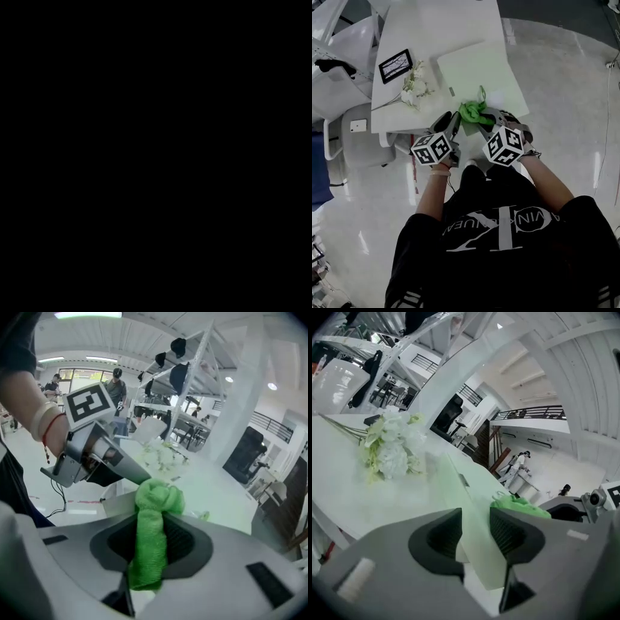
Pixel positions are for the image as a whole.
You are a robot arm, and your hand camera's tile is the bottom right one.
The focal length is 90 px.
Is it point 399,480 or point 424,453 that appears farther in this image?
point 424,453

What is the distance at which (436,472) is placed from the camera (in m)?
0.24

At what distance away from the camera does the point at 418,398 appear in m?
0.61

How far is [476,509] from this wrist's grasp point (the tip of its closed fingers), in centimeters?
1.6

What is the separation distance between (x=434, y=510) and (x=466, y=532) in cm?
6.3

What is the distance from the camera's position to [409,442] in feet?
0.44

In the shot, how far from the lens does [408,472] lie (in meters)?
0.17

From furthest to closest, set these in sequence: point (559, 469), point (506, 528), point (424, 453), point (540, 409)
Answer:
point (540, 409), point (559, 469), point (424, 453), point (506, 528)

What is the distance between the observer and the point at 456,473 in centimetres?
18.1

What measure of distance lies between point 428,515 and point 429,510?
0.173 feet

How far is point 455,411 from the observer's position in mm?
1482

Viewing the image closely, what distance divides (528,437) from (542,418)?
1.57 m

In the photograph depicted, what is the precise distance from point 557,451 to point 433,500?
4210 mm

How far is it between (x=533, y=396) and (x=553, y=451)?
325.0 cm

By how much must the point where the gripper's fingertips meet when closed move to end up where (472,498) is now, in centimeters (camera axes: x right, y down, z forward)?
(-1.3, -0.1, 2.7)

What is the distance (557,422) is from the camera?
1742 millimetres

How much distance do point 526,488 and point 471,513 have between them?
3.93 meters

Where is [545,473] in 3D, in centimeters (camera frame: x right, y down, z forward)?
(294.3, 30.2, 264.4)

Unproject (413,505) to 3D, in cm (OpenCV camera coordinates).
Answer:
(-8.0, 5.9, 12.5)

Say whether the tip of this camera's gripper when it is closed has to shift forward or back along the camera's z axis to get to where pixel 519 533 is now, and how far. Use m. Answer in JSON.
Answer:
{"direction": "back", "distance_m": 0.053}

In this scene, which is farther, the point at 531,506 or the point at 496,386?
the point at 496,386

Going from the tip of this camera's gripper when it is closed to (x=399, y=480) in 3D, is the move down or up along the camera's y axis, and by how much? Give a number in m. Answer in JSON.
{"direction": "up", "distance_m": 0.026}

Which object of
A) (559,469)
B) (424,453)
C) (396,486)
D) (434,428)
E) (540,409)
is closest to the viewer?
(396,486)

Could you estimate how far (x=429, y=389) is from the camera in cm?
58.9

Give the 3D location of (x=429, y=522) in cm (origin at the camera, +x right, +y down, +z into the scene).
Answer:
(-3.5, 5.2, 7.4)

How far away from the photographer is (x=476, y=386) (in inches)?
189.34
